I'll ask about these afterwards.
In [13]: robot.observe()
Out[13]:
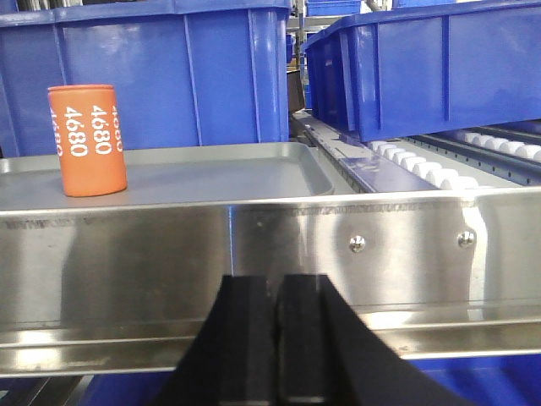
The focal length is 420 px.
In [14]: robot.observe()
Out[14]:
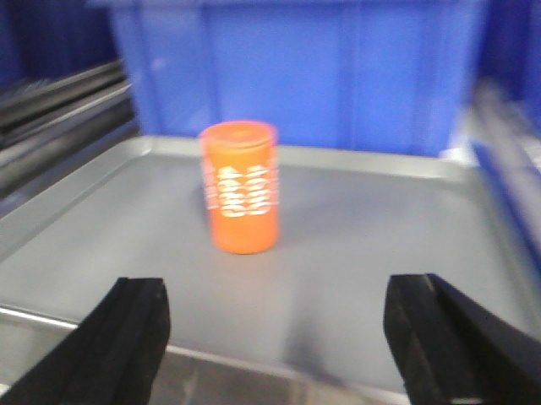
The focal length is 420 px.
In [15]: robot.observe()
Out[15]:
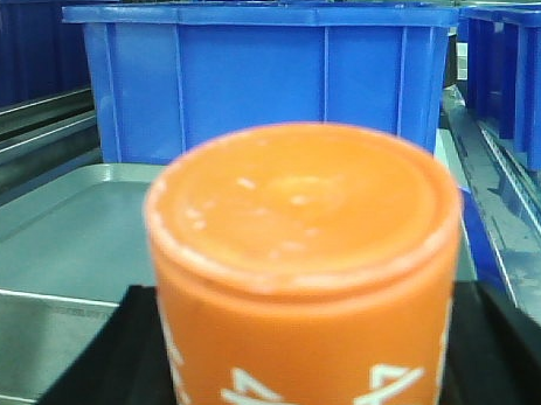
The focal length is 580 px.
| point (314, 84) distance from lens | 52.6 cm. |
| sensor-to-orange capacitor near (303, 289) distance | 6.8 cm. |
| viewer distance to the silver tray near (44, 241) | 45.7 cm. |
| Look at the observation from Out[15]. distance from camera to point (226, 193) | 8.5 cm. |
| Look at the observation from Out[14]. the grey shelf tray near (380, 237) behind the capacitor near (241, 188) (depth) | 4.3 cm. |
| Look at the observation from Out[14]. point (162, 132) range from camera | 44.9 cm. |
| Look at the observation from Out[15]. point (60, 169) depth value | 64.9 cm. |
